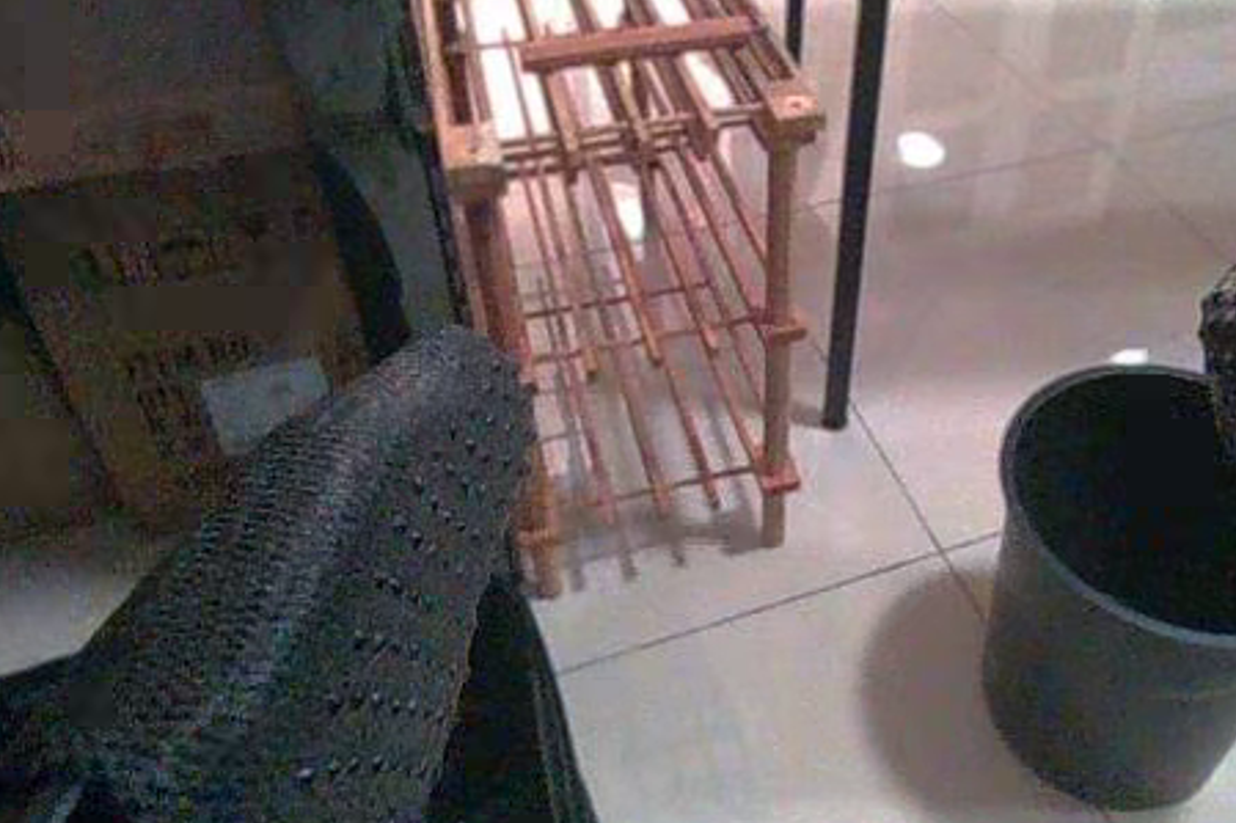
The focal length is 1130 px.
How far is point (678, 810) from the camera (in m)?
0.819
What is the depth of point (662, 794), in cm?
82.9
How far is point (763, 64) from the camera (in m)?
0.790
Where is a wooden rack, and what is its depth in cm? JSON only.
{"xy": [604, 59], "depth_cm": 76.5}
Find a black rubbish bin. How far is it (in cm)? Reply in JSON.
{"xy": [1143, 628], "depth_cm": 67.9}
